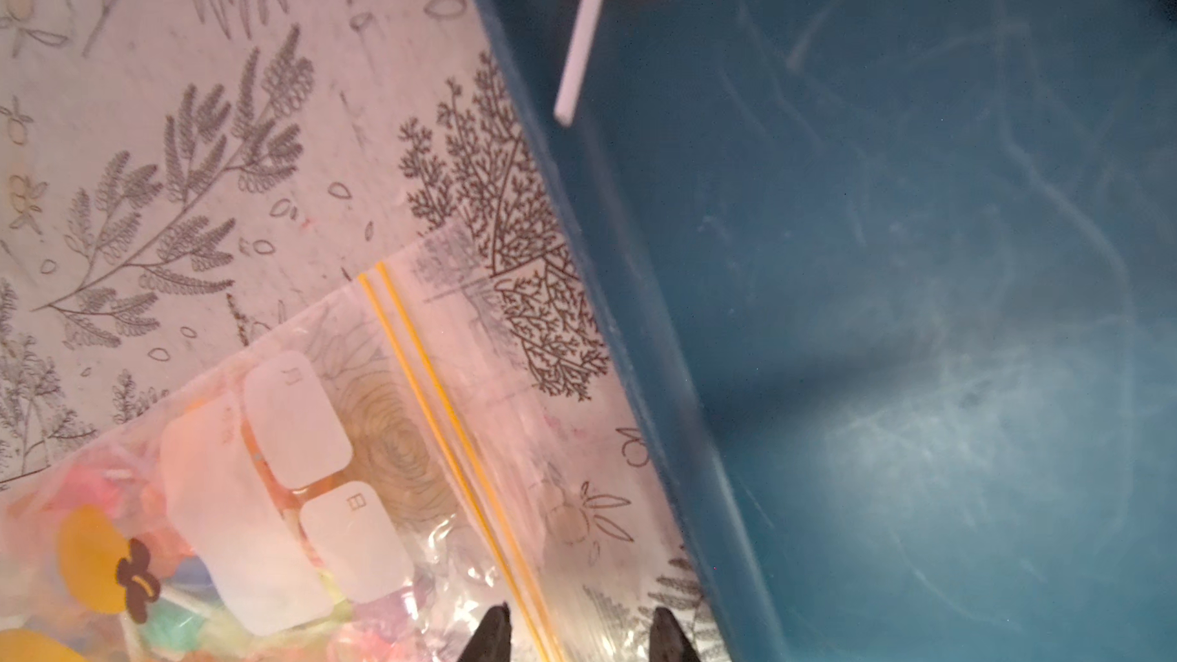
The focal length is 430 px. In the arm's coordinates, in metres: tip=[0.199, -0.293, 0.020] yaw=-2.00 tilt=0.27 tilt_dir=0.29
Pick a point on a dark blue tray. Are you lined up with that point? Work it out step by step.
Dark blue tray: at (884, 186)
Going straight down, the gripper lands at: (589, 594)
Offset right in the image ≈ 0.048 m
Offset up in the image ≈ 0.081 m
Image right, in the arm's axes = (cos(yaw), sin(yaw)) = (cos(-2.00), sin(-2.00)) = (-0.416, -0.909)
Image up, in the arm's axes = (-sin(yaw), cos(yaw)) = (0.909, -0.416)
Move = offset right × image right + offset up × image up = 0.048 × (-0.416, -0.909) + 0.081 × (0.909, -0.416) = (0.054, -0.077) m
New position = tip + move = (0.199, -0.293) + (0.054, -0.077) = (0.253, -0.370) m
Distance to move = √(0.054² + (-0.077)²) = 0.094 m
Lined up (within 0.02 m)? 0.094 ≥ 0.02, so no
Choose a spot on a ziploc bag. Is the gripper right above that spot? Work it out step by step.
Ziploc bag: at (242, 584)
Going straight down, the gripper lands at: (589, 594)
Offset right in the image ≈ -0.099 m
Offset up in the image ≈ -0.011 m (measured in the arm's xy plane; from this camera angle, the point appears above the landing spot)
Image right, in the arm's axes = (cos(yaw), sin(yaw)) = (cos(-2.00), sin(-2.00)) = (-0.416, -0.909)
Image up, in the arm's axes = (-sin(yaw), cos(yaw)) = (0.909, -0.416)
Move = offset right × image right + offset up × image up = -0.099 × (-0.416, -0.909) + (-0.011) × (0.909, -0.416) = (0.031, 0.095) m
New position = tip + move = (0.199, -0.293) + (0.031, 0.095) = (0.230, -0.198) m
Distance to move = √(0.031² + 0.095²) = 0.100 m
Lined up (within 0.02 m)? 0.100 ≥ 0.02, so no
